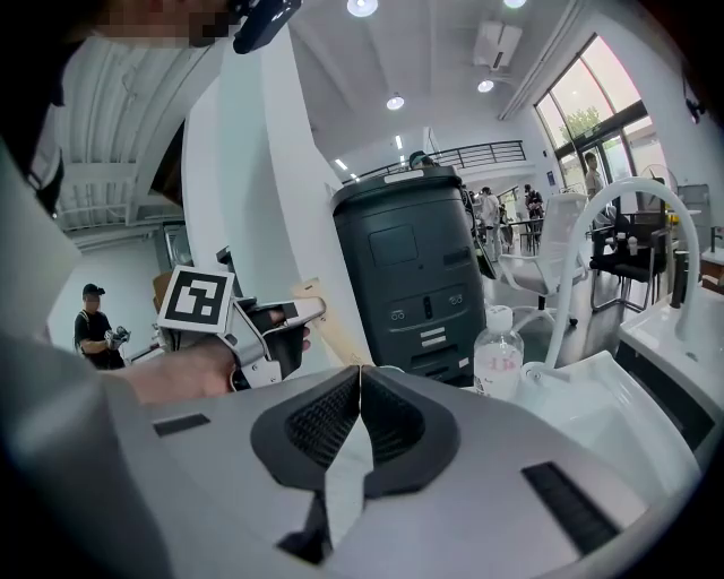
| dark bin (x, y) | (x=413, y=270) |
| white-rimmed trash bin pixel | not visible |
